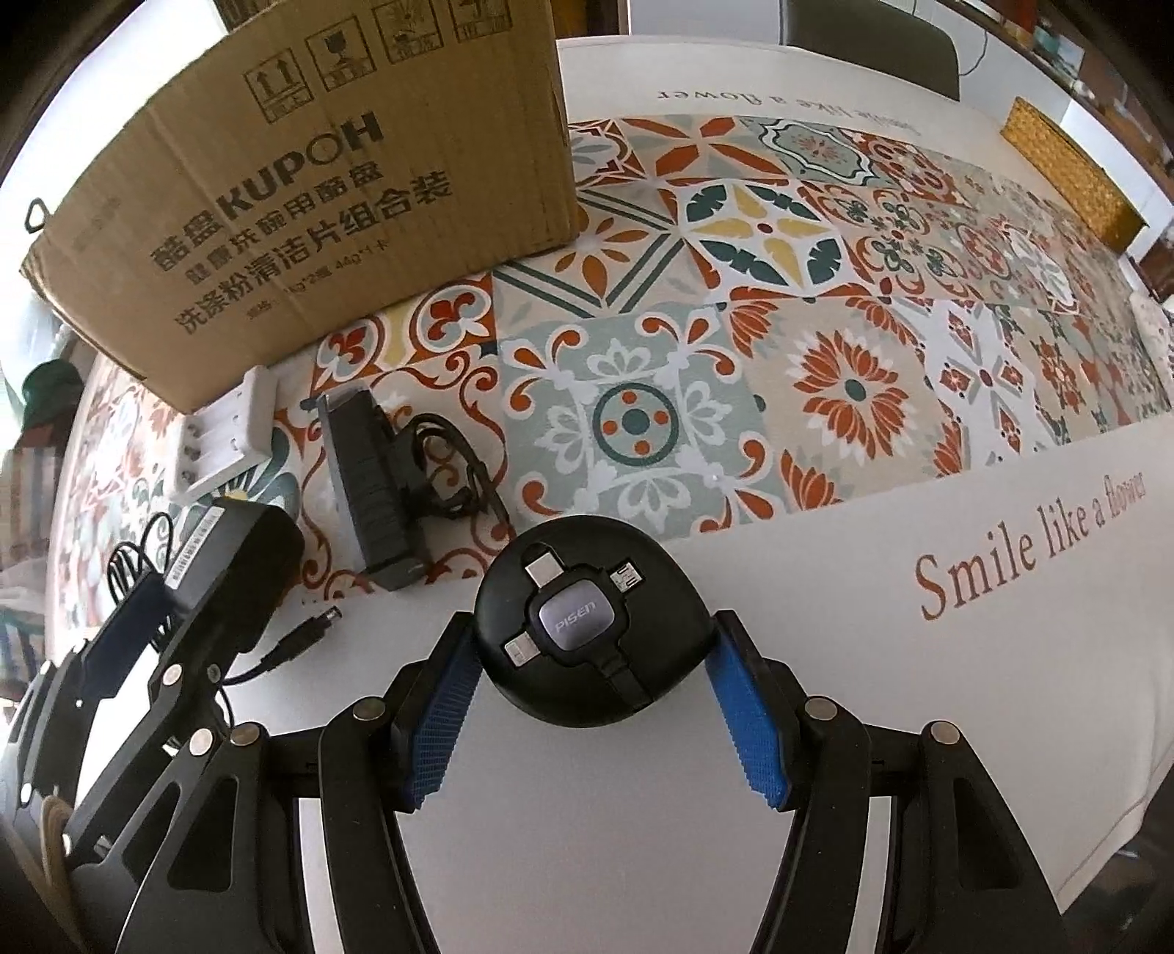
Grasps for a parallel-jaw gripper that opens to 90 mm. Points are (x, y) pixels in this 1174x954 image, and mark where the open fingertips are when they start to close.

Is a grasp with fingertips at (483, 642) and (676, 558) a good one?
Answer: No

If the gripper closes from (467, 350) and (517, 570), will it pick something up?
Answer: No

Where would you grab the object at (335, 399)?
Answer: [[338, 514], [500, 423]]

